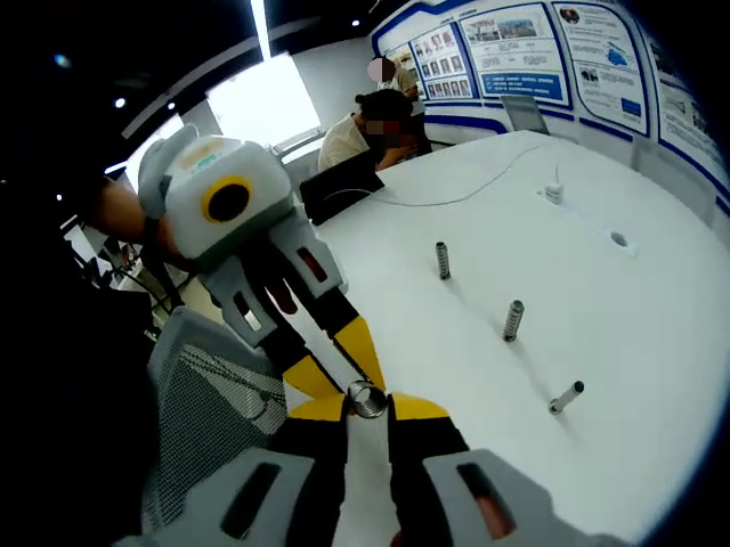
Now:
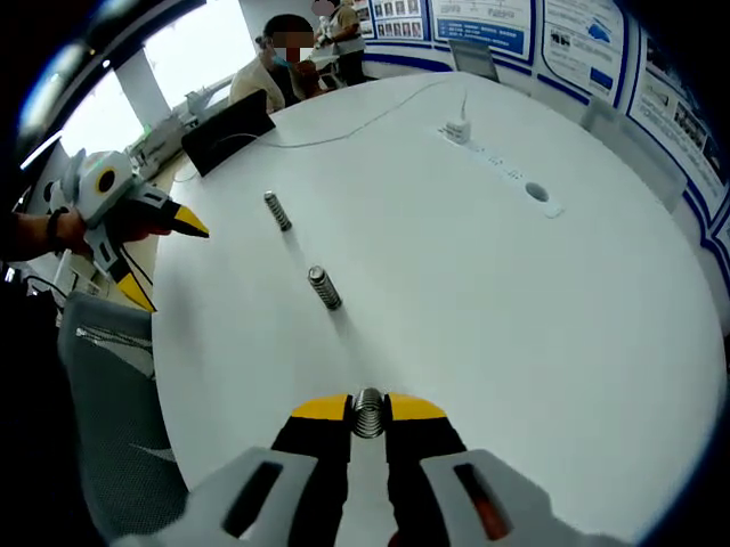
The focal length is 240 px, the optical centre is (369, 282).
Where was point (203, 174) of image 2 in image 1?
[318, 223]
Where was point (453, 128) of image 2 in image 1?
[551, 190]
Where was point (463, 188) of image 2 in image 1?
[572, 242]
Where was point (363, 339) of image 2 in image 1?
[535, 362]
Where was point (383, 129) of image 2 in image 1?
[493, 192]
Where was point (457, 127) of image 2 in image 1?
[554, 189]
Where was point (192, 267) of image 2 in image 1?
hidden
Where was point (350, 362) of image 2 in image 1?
[529, 381]
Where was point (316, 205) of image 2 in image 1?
[465, 258]
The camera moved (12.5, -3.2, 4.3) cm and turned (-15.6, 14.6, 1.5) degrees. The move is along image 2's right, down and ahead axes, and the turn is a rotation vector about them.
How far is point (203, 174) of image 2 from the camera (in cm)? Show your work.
In image 1: (318, 223)
Lens distortion: too large to triangulate
Depth by eye ≈ 43.2 cm
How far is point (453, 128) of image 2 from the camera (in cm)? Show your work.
In image 1: (551, 190)
Lens distortion: too large to triangulate
Depth by eye ≈ 32.3 cm
